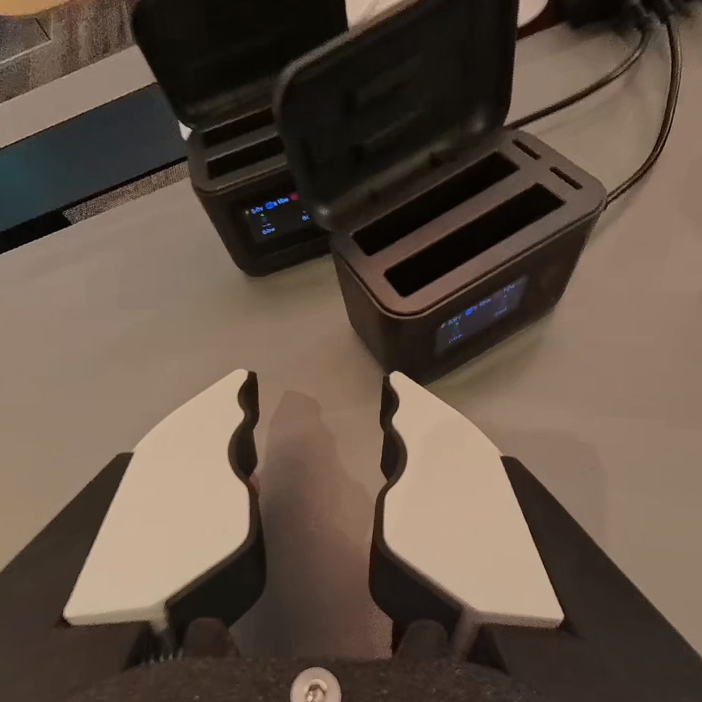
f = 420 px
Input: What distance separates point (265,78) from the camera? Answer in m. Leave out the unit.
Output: 0.191
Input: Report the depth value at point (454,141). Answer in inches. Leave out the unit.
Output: 6.3
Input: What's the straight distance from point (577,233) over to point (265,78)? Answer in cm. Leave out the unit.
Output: 14.1
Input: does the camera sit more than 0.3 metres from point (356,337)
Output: no
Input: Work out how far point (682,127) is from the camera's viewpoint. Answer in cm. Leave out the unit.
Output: 21.1
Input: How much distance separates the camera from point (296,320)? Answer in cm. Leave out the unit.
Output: 19.0
